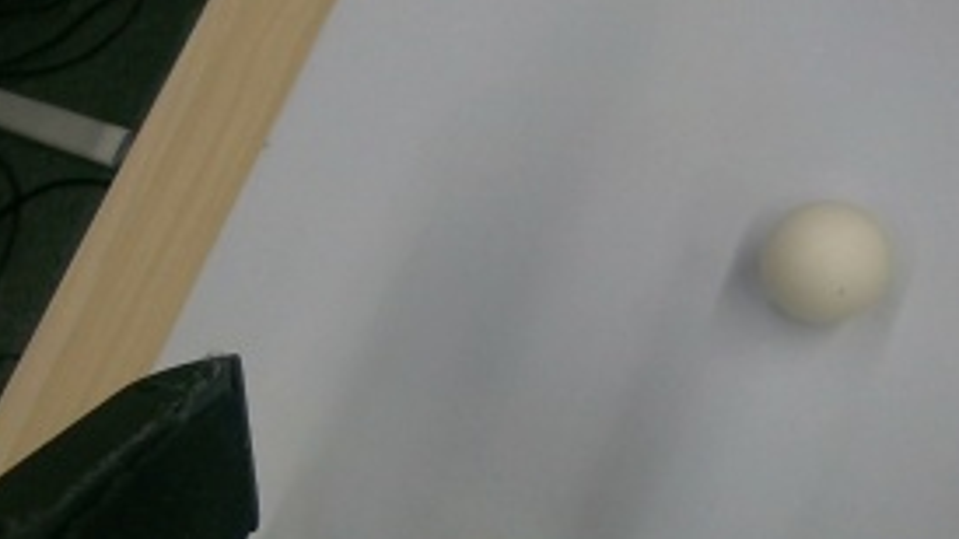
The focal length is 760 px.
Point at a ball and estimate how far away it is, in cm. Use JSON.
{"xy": [824, 264], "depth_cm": 22.9}
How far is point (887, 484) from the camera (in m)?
0.24
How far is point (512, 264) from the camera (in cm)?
29.6
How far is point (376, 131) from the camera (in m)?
0.33
